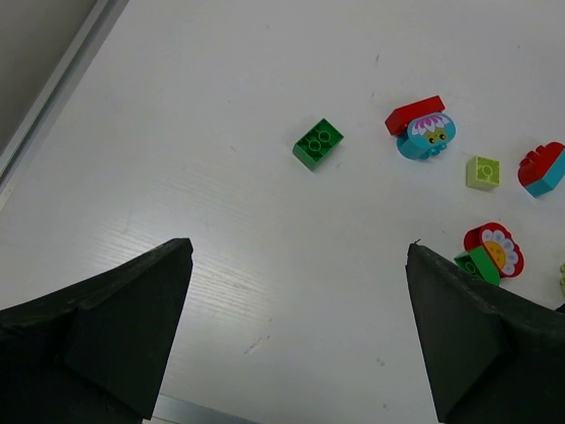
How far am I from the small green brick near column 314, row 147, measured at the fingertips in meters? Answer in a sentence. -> Measured from the fingertips, the small green brick near column 314, row 147 is 0.290 metres away.
